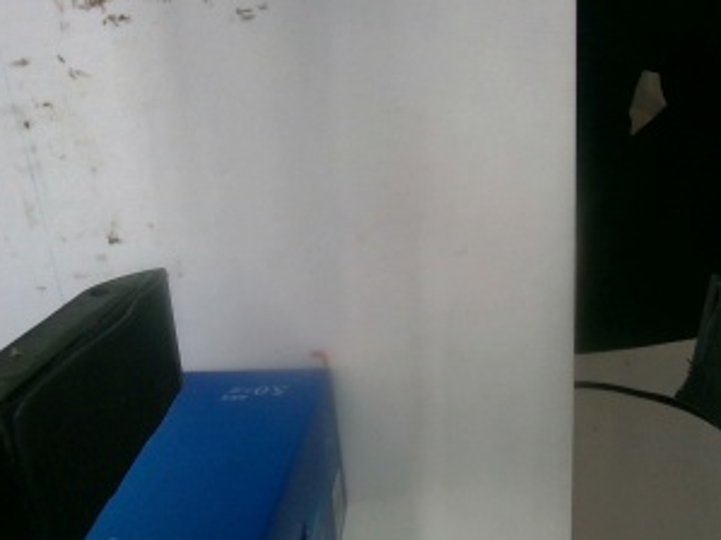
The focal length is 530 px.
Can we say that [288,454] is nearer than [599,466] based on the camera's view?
Yes

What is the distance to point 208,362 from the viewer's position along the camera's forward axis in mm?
318

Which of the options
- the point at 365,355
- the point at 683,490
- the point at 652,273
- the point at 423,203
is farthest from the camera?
the point at 683,490

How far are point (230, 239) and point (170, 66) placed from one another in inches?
3.76

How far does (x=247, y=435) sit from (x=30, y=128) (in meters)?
0.206

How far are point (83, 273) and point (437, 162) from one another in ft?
0.702

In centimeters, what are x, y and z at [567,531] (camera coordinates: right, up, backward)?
(13.1, -16.5, -32.2)

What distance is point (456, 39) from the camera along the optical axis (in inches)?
10.15

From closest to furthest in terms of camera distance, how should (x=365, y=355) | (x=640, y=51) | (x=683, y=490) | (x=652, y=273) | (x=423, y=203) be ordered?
(x=423, y=203), (x=365, y=355), (x=640, y=51), (x=652, y=273), (x=683, y=490)

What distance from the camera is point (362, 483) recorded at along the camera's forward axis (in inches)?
12.91

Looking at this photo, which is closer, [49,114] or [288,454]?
[288,454]

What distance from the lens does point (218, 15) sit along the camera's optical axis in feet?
0.877

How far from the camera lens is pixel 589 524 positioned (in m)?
1.048

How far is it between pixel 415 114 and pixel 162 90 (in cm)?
13.4

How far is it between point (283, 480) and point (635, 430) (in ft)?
3.268

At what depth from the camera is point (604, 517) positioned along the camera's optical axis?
3.419 ft

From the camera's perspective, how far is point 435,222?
28.2cm

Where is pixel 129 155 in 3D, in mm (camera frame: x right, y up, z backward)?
(-126, 63, -290)

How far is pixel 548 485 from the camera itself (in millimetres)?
315

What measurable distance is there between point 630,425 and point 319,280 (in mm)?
938

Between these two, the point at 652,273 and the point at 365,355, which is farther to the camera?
the point at 652,273

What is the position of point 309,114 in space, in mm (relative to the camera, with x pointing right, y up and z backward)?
(-26, 81, -275)

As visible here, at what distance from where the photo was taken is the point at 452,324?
0.296 m
